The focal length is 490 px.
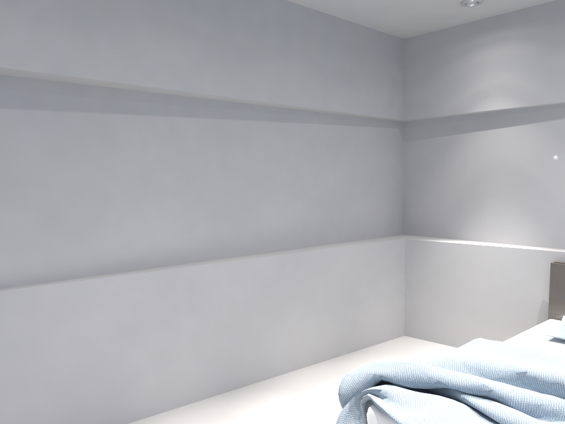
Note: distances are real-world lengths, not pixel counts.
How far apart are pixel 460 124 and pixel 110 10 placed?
3.01m

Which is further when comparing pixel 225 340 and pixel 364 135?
pixel 364 135

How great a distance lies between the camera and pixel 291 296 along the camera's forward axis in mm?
3672

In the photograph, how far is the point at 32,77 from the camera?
2.56 metres

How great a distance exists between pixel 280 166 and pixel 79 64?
5.34ft

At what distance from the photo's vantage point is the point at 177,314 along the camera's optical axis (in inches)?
122

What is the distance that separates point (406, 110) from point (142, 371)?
127 inches

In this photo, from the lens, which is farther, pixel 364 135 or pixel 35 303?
pixel 364 135

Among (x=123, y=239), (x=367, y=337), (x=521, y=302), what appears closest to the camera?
(x=123, y=239)

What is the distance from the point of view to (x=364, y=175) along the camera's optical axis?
4.41m

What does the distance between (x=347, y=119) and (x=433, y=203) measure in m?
1.15

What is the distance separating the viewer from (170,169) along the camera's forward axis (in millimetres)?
3141

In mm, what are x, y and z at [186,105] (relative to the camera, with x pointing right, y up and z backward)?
(-626, 695, -3200)

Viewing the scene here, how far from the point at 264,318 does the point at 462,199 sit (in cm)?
209

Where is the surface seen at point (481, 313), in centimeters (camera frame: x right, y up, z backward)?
(164, -84, -404)

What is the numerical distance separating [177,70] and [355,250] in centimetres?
203

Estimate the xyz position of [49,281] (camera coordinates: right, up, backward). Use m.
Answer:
(-1.28, -0.38, -2.69)

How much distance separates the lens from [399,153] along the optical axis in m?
4.73

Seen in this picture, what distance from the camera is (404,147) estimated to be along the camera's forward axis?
15.6 ft

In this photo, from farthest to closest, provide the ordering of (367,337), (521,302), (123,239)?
1. (367,337)
2. (521,302)
3. (123,239)

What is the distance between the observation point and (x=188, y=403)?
318cm

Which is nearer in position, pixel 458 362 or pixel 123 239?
pixel 458 362

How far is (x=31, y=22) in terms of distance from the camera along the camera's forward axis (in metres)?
2.42
